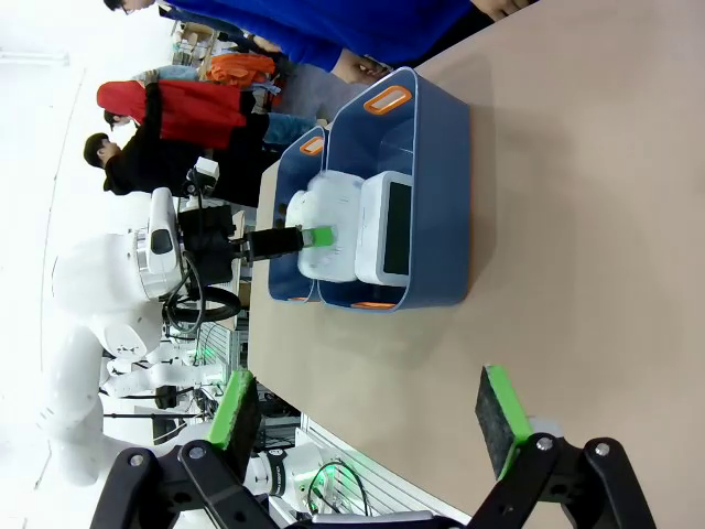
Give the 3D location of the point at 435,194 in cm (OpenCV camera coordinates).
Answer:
(8.4, -7.9, 39.9)

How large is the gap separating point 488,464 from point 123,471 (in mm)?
394

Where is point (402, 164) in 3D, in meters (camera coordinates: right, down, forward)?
(0.069, -0.151, 0.552)

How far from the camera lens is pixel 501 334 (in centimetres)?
39.2

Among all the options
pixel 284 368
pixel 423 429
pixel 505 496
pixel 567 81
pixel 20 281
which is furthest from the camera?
pixel 20 281

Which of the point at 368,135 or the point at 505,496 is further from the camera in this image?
the point at 368,135

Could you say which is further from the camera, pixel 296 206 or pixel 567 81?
pixel 296 206

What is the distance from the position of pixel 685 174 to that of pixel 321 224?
0.39 m

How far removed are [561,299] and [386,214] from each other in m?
0.22

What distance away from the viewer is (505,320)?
15.35 inches

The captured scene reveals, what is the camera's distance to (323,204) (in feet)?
1.56

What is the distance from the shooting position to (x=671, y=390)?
23.1 cm

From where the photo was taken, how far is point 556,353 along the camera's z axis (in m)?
0.33

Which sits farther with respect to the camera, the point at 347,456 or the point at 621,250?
the point at 347,456

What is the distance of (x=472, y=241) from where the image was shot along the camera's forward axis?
43.8 cm

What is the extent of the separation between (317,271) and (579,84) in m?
0.36

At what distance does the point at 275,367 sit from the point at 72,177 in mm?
3857

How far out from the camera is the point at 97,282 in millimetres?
382

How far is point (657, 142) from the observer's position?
0.26m

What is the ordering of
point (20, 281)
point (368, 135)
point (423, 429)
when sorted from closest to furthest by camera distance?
1. point (423, 429)
2. point (368, 135)
3. point (20, 281)

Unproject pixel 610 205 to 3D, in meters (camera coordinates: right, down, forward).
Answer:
(0.224, -0.057, 0.296)

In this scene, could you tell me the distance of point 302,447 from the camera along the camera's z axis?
40.38 inches

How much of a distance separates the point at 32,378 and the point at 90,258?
411.2 centimetres
